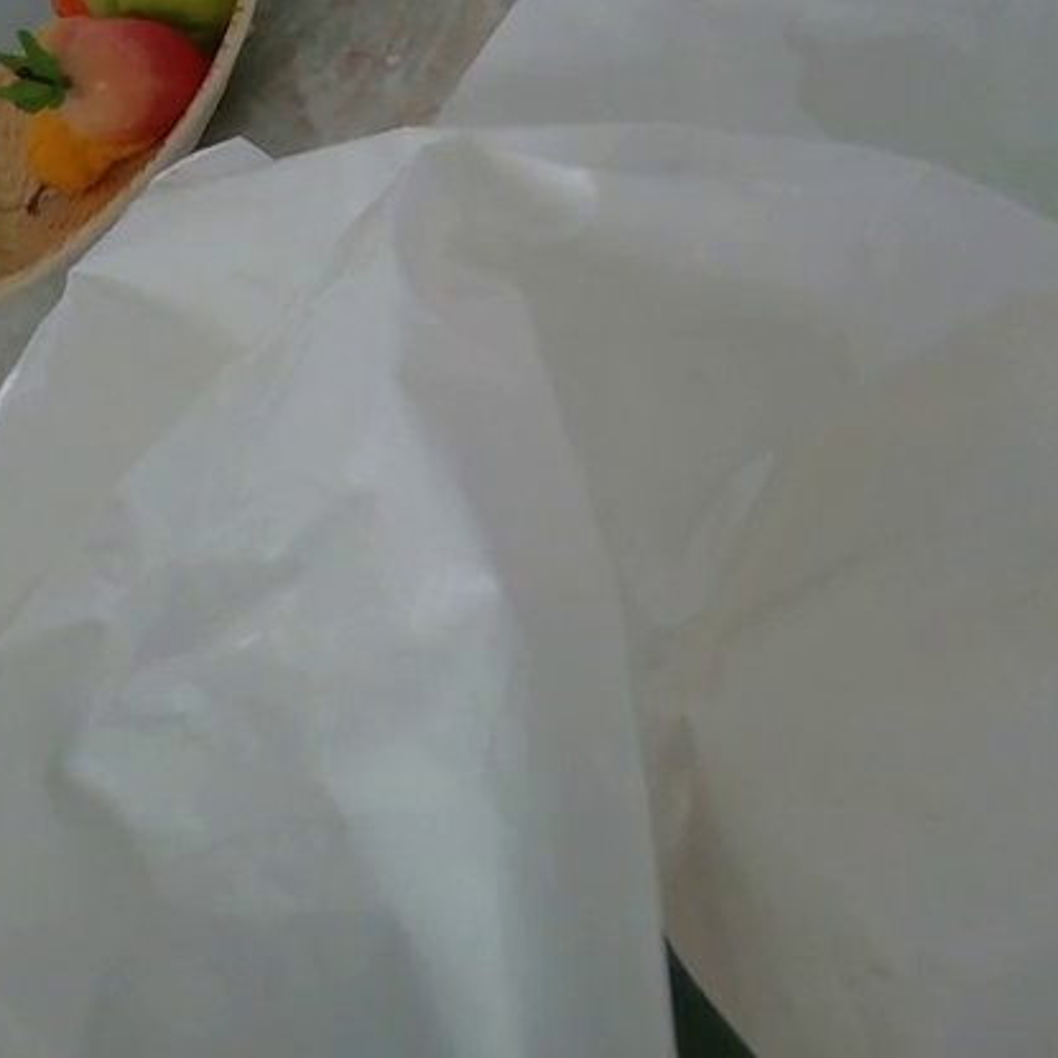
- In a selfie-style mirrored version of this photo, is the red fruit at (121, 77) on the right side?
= yes
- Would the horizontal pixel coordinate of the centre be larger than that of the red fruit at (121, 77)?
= yes
